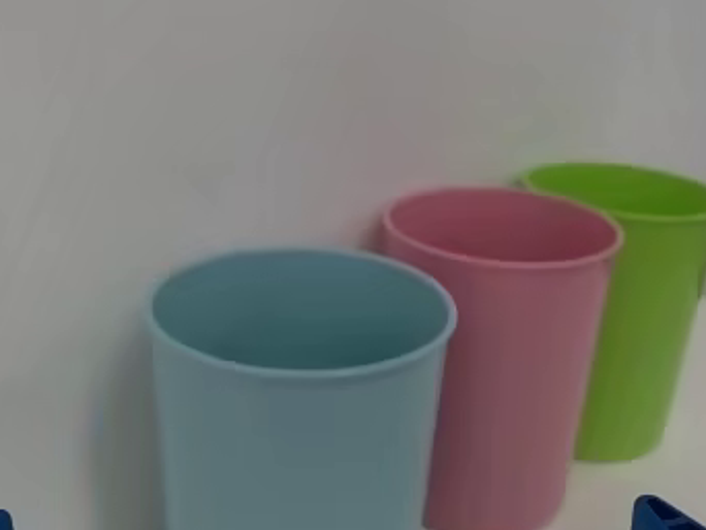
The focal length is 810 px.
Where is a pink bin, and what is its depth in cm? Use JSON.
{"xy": [529, 291], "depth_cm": 50.7}
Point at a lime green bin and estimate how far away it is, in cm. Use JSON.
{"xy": [655, 287], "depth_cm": 62.0}
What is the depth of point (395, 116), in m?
0.585
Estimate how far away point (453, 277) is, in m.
0.512
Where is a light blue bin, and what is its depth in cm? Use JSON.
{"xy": [294, 429], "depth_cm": 37.6}
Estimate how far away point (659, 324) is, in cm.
63.7
